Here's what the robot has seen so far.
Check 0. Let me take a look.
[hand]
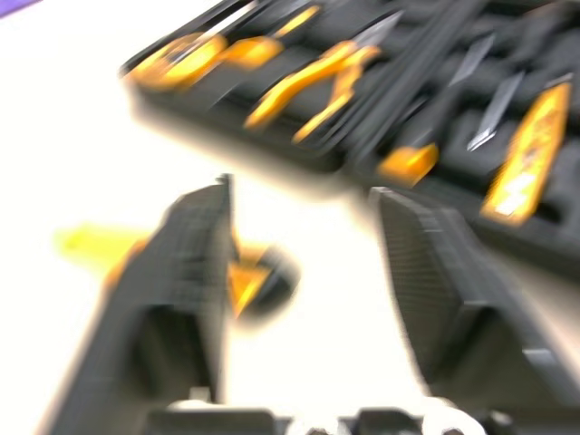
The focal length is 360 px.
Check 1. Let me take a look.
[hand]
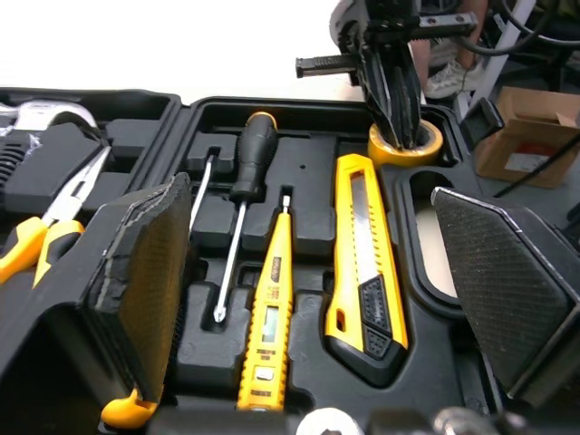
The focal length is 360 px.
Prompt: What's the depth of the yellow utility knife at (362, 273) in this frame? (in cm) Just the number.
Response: 17.7

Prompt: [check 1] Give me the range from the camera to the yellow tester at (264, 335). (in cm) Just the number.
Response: 15.9

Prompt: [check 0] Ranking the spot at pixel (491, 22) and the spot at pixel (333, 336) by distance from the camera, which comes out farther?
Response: spot at pixel (491, 22)

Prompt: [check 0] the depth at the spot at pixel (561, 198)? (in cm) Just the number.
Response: 18.0

